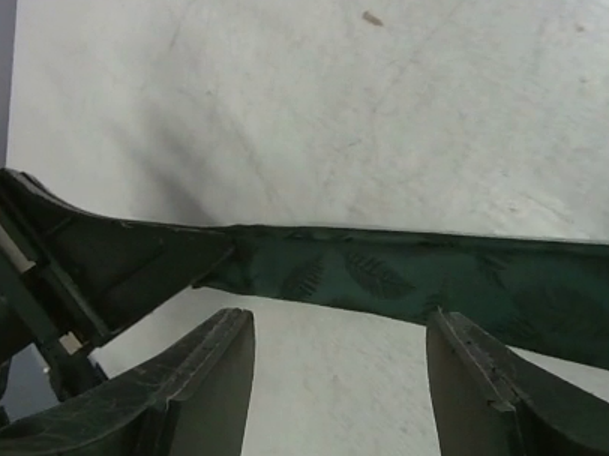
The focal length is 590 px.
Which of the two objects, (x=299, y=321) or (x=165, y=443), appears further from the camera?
(x=299, y=321)

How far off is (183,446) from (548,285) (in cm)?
16.0

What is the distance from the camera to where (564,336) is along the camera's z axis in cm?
20.4

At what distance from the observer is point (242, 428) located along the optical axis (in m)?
0.13

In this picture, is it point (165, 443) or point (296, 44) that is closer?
point (165, 443)

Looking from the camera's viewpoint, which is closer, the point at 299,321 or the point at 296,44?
the point at 296,44

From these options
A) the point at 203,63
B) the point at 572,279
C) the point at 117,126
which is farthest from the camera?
the point at 117,126

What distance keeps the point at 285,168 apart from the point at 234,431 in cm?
19.3

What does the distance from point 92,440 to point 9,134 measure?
1.936 feet

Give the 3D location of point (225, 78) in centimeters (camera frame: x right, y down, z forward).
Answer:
(-4.3, -8.2, 33.0)

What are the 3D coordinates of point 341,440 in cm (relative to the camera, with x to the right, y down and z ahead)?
(1.9, 10.8, 29.8)

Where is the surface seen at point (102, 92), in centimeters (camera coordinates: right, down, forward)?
(-14.5, -9.8, 43.6)

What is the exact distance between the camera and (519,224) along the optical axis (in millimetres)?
214

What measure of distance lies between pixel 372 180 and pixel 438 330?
0.459 ft

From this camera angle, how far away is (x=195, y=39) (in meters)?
0.35

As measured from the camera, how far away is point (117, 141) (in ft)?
1.40

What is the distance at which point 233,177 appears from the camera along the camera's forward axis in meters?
0.34

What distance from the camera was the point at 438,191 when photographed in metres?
0.24

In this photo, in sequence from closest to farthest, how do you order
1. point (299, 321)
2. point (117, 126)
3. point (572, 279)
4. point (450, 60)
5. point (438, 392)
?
1. point (438, 392)
2. point (572, 279)
3. point (450, 60)
4. point (299, 321)
5. point (117, 126)

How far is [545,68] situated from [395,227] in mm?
90

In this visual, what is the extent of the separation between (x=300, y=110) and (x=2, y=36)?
0.42 metres

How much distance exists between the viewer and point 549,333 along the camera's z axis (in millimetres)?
208

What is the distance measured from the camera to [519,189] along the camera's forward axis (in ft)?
0.70
